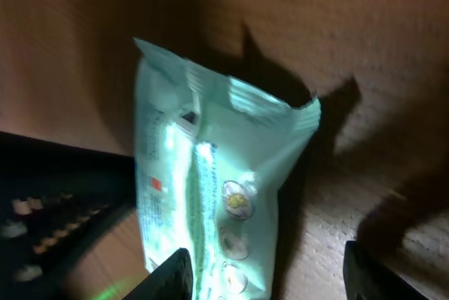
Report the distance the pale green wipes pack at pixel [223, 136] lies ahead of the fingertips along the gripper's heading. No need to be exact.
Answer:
3 centimetres
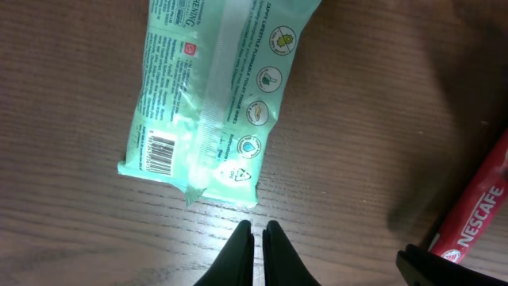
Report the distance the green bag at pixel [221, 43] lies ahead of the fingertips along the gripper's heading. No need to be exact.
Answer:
6 centimetres
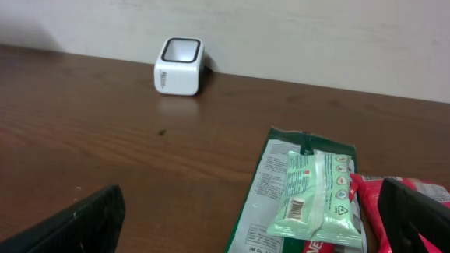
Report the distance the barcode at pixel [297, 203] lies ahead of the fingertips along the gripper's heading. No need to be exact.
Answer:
13 centimetres
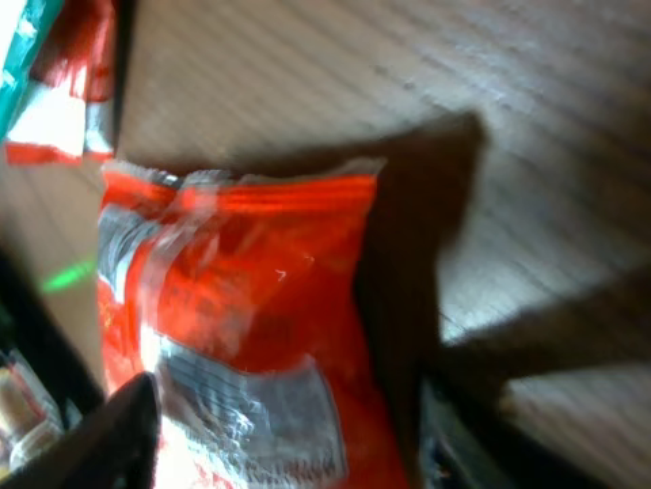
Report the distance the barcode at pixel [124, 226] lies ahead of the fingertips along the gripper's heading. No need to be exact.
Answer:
3 centimetres
